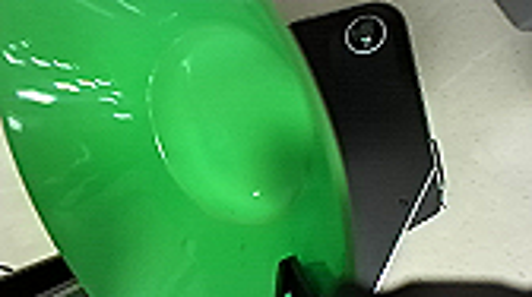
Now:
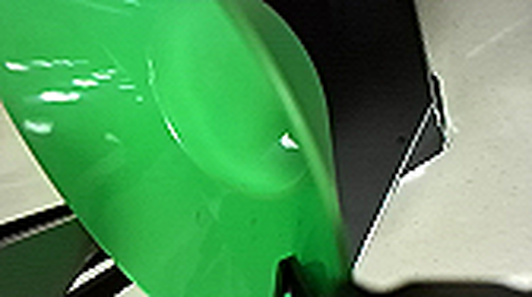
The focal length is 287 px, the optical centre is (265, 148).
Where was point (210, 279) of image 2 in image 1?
out of view
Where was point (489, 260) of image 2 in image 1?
out of view
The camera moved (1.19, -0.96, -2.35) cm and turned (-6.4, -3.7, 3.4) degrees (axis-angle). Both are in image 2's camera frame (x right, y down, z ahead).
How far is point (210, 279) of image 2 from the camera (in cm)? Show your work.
In image 1: out of view, so can't triangulate
Depth by eye ≈ 18.7 cm
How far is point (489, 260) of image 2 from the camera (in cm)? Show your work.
In image 1: out of view, so can't triangulate
Depth by eye ≈ 68.3 cm
